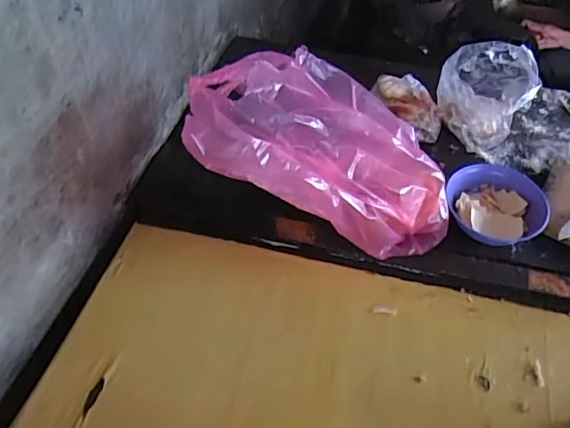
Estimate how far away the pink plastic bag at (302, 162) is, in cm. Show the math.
Edge pixels: (190, 78), (448, 213)
Physical size ≈ 39.9 cm
Apparent size = √((448 − 190)² + (213 − 78)²) = 291 px
Focal length ≈ 510 px
Distance from the camera = focal length × physical size ÷ apparent size = 510 × 39.9 ÷ 291 = 69.9 cm
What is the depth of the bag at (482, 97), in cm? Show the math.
Edge pixels: (485, 41), (485, 151)
Physical size ≈ 19.7 cm
Apparent size = 151 − 41 = 110 px
Distance from the camera = focal length × physical size ÷ apparent size = 510 × 19.7 ÷ 110 = 91.3 cm
